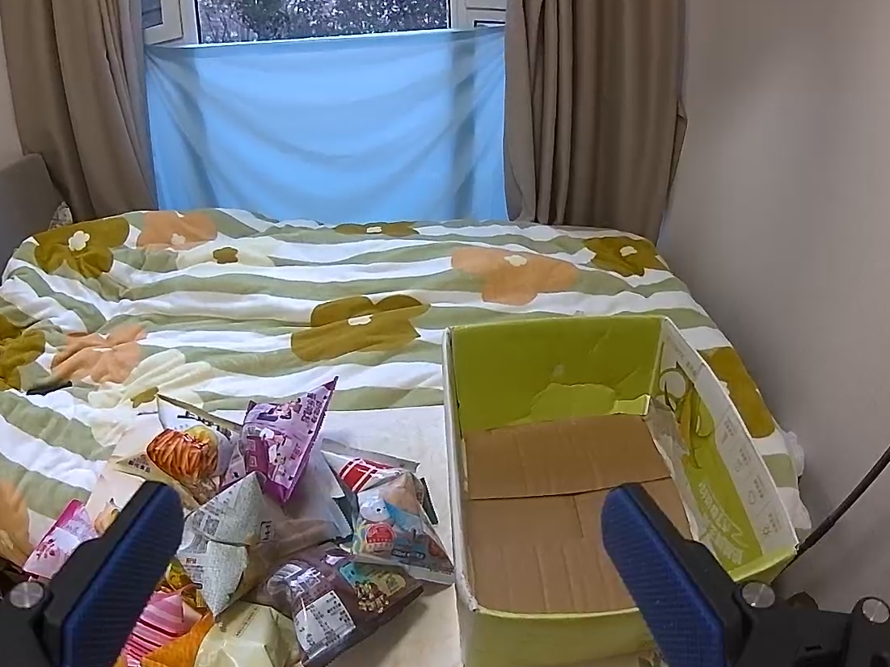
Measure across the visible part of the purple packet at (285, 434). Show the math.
Physical size ≈ 7.3 cm
Edges: (243, 420), (315, 444)
Size in the image = √((315 − 243)² + (444 − 420)²) = 76 px
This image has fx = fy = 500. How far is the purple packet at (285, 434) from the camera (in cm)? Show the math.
Depth = focal length × physical size ÷ size in the image = 500 × 7.3 ÷ 76 = 48.0 cm
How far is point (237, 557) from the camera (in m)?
0.325
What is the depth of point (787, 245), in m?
0.837
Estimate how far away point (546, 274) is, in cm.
113.2
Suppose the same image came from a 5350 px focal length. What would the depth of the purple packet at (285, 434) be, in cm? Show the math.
Depth = focal length × physical size ÷ size in the image = 5350 × 7.3 ÷ 76 = 513.9 cm
